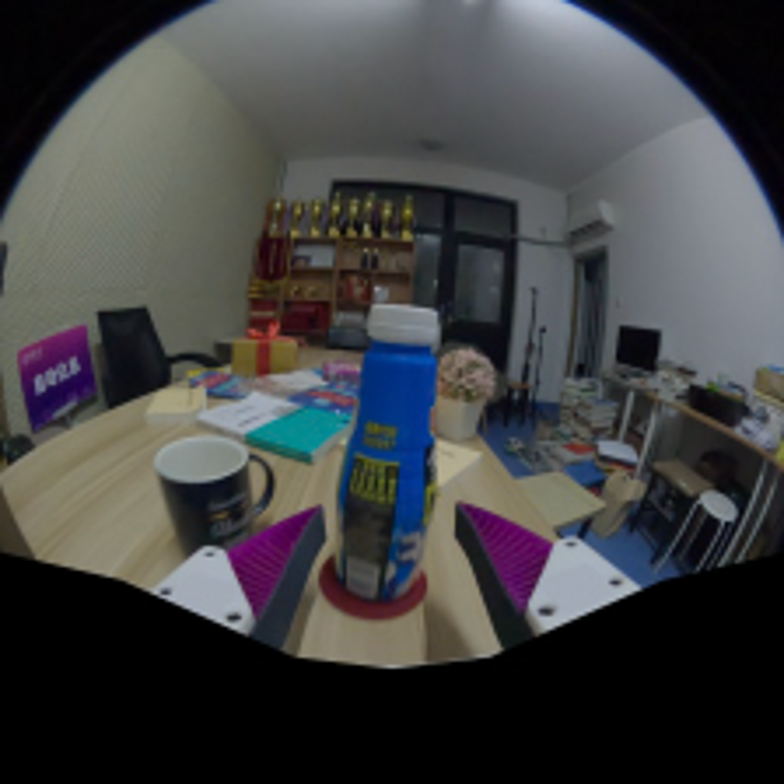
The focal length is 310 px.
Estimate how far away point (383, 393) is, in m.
0.124
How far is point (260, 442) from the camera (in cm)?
41.2
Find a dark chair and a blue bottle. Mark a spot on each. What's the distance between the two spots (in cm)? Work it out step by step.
Dark chair: pixel (134, 355), depth ≈ 110.9 cm
Blue bottle: pixel (390, 449), depth ≈ 12.5 cm
Offset across the image ≈ 132.7 cm
Depth offset = 110.9 - 12.5 = 98.4 cm
Total distance = √(offset across the image² + depth offset²) = √(132.7² + 98.4²) = 165.2 cm
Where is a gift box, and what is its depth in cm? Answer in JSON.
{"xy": [260, 344], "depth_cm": 81.7}
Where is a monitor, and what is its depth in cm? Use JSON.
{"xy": [638, 351], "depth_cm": 197.8}
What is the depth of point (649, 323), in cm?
195.5
